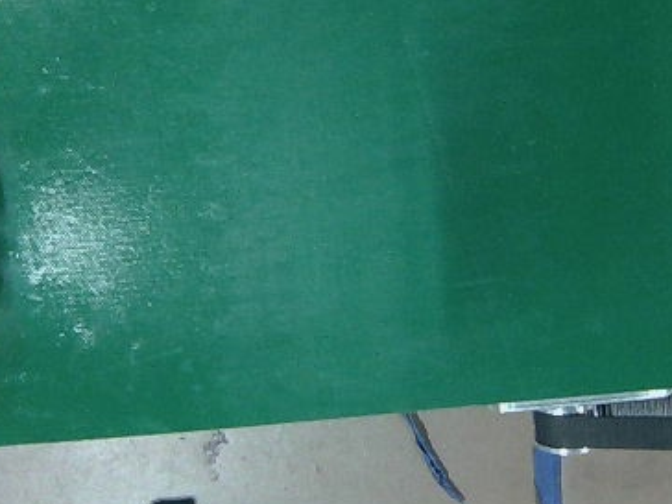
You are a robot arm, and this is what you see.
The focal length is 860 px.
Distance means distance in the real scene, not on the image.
From the spot at pixel (x=490, y=368) to the spot at pixel (x=370, y=242) it is 4.6 cm.
Measured point to point, the spot at pixel (x=135, y=54) and the spot at pixel (x=541, y=399) are 14.0 cm apart.
The depth of the spot at pixel (x=541, y=399) is 22.6 cm.
